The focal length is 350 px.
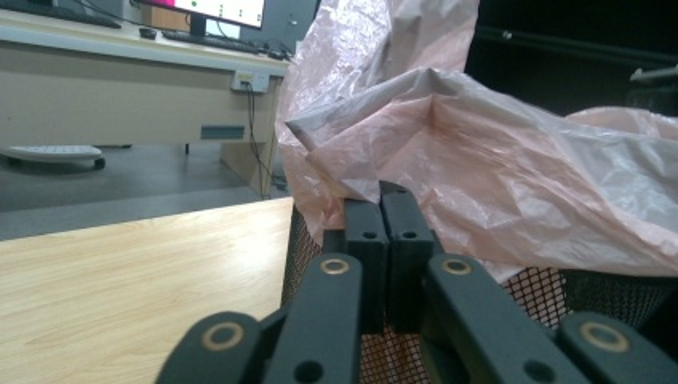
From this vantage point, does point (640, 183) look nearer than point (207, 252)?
Yes

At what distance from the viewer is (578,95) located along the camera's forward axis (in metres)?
1.058

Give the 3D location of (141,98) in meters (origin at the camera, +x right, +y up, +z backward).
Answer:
(-0.787, 0.372, -1.369)

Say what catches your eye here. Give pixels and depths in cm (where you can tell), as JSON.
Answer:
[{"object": "bin", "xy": [320, 240]}, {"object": "bag", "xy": [480, 175], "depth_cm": 11.5}]

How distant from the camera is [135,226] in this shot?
19.97 inches

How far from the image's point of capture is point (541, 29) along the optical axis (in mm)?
1107

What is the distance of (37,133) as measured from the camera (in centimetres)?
122.5

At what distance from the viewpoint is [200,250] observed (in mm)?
493

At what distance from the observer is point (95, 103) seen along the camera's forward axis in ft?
4.215

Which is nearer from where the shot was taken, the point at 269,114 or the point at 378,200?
the point at 378,200

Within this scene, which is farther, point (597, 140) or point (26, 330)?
point (26, 330)

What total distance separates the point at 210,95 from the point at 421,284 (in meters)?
1.629

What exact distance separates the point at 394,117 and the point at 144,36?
1.596 metres

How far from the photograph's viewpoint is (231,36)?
1890 millimetres

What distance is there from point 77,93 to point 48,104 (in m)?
0.095

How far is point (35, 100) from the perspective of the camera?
1.178 metres

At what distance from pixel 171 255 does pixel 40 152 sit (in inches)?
65.00

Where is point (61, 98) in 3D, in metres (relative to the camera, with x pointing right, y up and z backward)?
(-0.984, 0.331, -1.217)
